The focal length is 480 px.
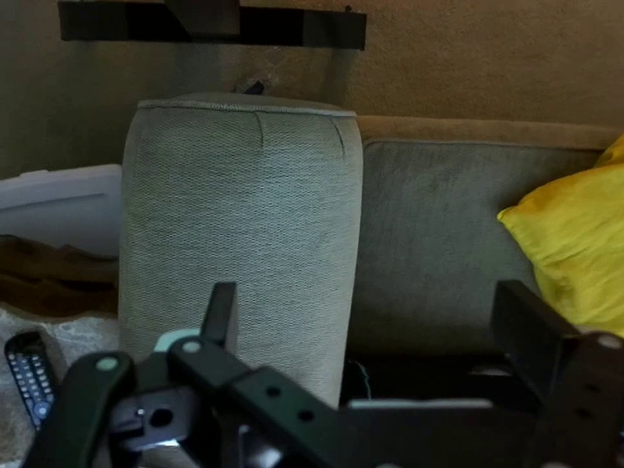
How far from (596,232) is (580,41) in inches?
26.02

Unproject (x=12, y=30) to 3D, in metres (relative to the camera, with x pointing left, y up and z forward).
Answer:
(0.653, 0.443, 0.998)

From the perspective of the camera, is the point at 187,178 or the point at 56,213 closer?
the point at 187,178

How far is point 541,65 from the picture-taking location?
1149 mm

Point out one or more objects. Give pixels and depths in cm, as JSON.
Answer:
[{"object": "side table", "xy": [84, 333], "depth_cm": 63.0}, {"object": "sofa seat", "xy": [431, 241], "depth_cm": 78.6}]

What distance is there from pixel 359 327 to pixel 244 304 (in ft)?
1.19

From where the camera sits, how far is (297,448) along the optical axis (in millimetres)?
77

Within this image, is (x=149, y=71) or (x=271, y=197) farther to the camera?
(x=149, y=71)

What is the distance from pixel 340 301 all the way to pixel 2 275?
49.3 centimetres

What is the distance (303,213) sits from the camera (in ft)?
1.65

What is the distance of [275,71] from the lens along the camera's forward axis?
1.08 meters

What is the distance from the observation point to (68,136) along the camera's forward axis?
106.8 centimetres

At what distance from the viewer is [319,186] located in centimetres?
51.1

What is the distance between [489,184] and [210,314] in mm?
717

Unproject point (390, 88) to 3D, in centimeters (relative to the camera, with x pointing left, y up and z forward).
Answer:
(-18.1, 33.6, 112.2)

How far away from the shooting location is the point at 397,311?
812 millimetres

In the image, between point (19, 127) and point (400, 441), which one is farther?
point (19, 127)

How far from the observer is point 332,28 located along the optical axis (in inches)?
39.83
